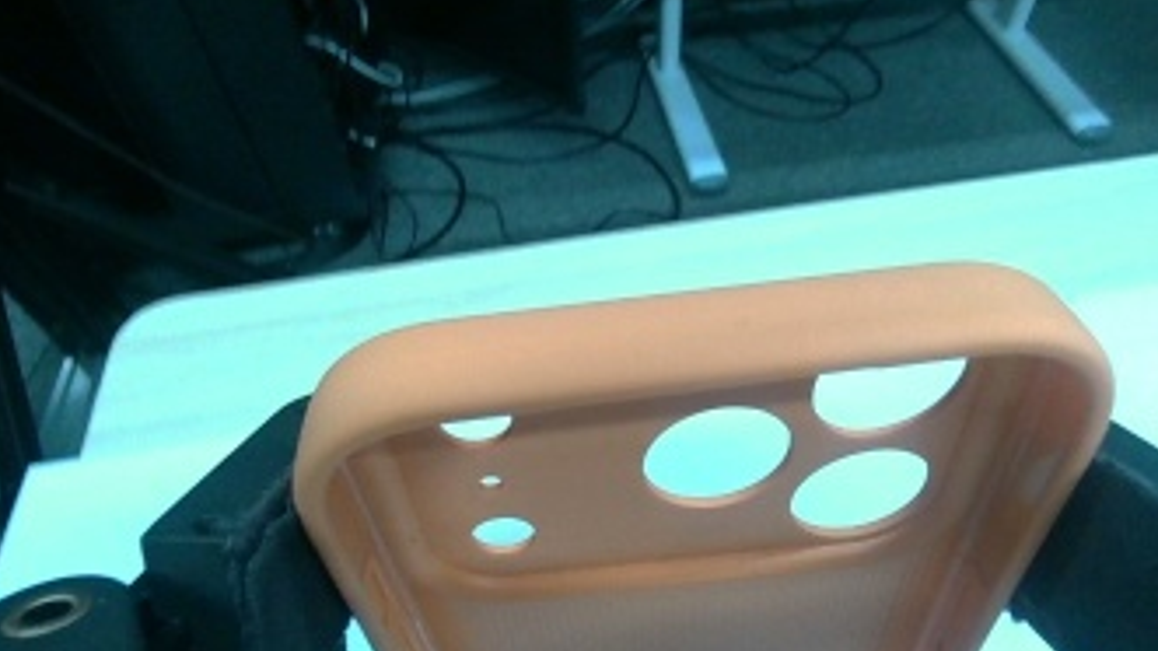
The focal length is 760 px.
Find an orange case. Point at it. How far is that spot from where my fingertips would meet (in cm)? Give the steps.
Where the fingertips would meet: at (676, 429), depth ≈ 11.4 cm
Orange case: at (701, 649), depth ≈ 9.4 cm
Forward = object depth − fingertip depth = 9.4 − 11.4 = -2.0 cm
Right of the fingertips ≈ 0.2 cm
Down from the fingertips ≈ 2.6 cm
Total distance = √(forward² + right² + down²) = √((-2.0)² + 0.2² + 2.6²) = 3.3 cm
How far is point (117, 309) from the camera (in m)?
1.115
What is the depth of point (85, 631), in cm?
5.8
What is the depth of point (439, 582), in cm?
8.3
